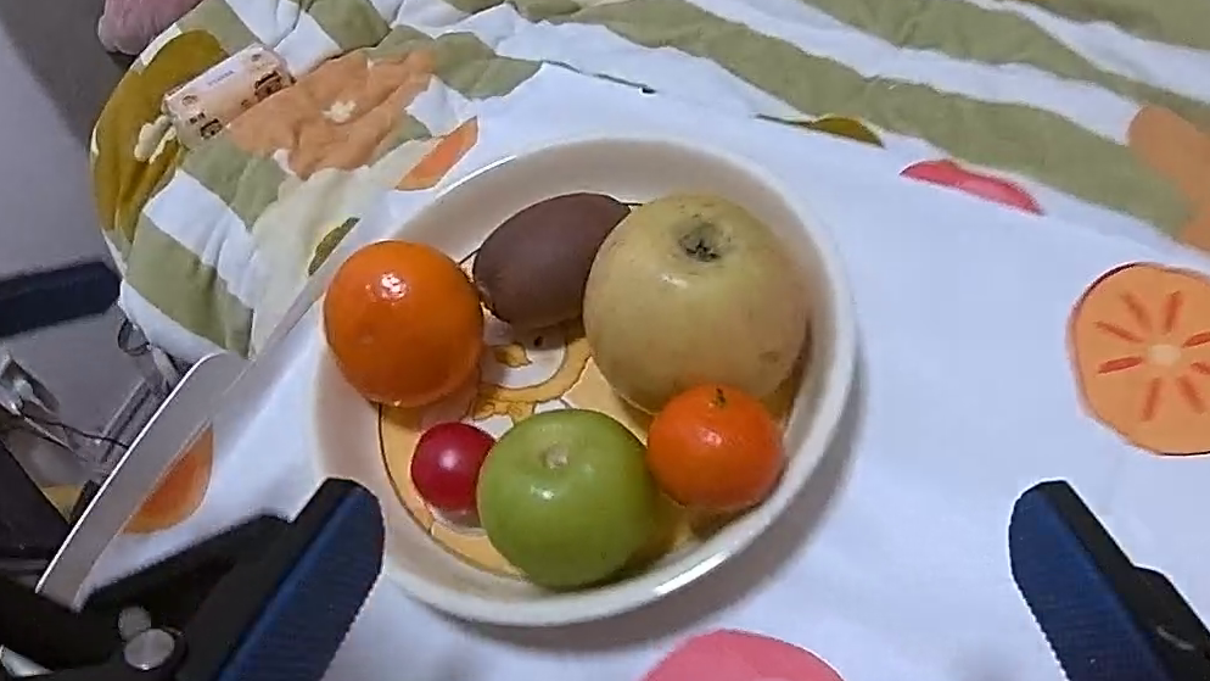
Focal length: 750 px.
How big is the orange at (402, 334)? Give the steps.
Real span ≈ 5.8 cm
Edges: (402, 241), (402, 406)
Apparent span = 406 − 241 = 165 px
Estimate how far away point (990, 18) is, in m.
0.652
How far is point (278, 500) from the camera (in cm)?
26.0
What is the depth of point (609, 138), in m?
0.305
